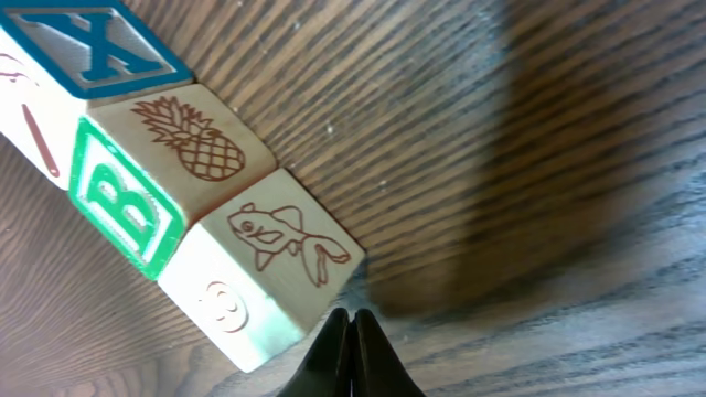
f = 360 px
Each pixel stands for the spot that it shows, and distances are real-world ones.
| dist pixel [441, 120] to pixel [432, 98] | 0.5 centimetres |
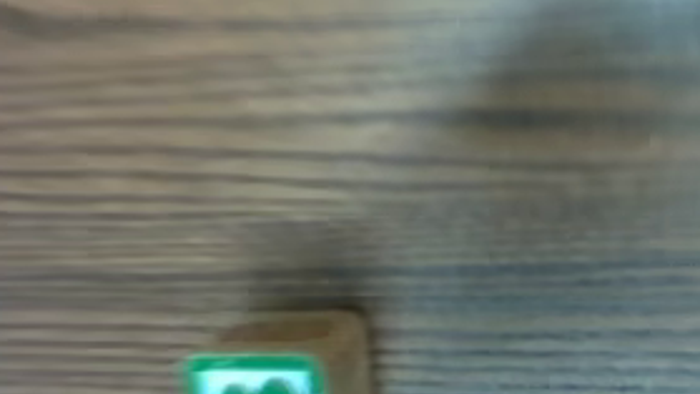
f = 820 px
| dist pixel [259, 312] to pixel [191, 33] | 6.6 centimetres |
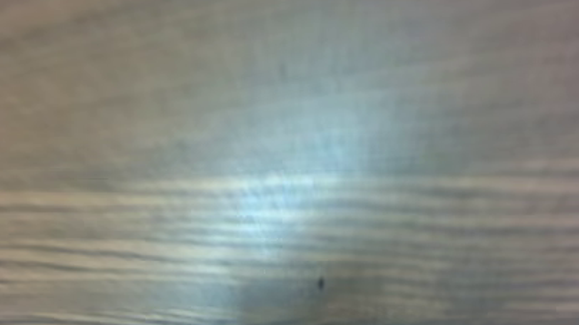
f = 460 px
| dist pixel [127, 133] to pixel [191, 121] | 3.6 centimetres |
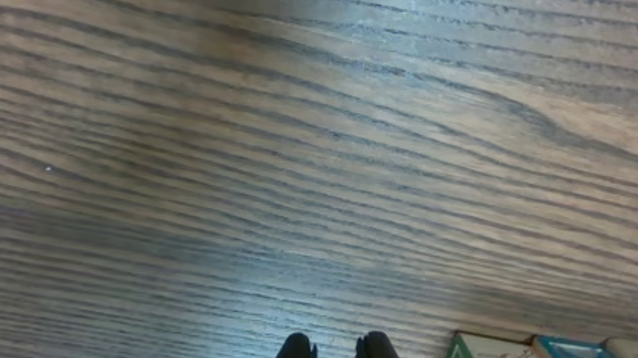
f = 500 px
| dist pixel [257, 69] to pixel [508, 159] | 8.7 centimetres |
